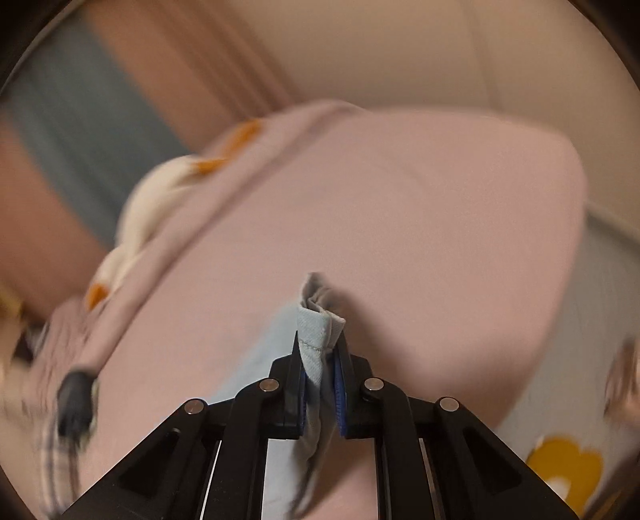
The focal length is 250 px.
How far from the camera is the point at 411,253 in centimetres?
21.7

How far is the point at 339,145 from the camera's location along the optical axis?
45.9 centimetres

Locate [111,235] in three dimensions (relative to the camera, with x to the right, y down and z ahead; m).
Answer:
(-1.276, -0.237, 1.117)

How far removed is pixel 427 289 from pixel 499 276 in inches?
2.52

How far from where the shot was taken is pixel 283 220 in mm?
380

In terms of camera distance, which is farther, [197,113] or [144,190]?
[197,113]

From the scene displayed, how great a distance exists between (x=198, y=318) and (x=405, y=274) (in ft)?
0.98

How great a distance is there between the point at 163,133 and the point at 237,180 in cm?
100.3

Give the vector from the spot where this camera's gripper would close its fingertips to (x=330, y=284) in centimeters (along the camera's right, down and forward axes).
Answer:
(1.2, -2.6, 11.7)

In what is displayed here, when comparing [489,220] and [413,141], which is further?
[413,141]

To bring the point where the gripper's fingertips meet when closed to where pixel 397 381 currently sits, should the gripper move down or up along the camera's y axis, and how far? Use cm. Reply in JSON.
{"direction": "down", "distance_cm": 3.8}

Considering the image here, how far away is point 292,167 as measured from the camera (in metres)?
0.52

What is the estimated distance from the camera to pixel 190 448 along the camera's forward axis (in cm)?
5.0

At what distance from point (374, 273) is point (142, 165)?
1515 mm

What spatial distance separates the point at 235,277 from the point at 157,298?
0.32m

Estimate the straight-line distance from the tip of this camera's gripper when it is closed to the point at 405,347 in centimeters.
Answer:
7.7

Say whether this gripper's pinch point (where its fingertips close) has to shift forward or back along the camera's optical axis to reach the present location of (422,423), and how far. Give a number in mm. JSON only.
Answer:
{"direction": "back", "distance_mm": 66}

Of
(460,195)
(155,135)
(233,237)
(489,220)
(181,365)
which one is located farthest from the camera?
(155,135)

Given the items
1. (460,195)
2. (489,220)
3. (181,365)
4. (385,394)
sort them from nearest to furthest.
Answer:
(385,394) → (489,220) → (460,195) → (181,365)

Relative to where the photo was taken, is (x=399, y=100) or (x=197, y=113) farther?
(x=197, y=113)

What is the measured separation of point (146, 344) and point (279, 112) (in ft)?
4.91

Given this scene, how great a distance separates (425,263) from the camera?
20.3cm

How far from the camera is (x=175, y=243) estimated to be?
1.966ft

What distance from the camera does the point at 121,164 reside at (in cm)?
99.5

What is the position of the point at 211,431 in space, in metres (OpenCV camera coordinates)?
(-0.035, 0.051, 0.063)

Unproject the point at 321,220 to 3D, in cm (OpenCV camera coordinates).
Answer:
(0.5, -7.1, 32.3)

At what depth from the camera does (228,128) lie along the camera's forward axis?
1.25 meters
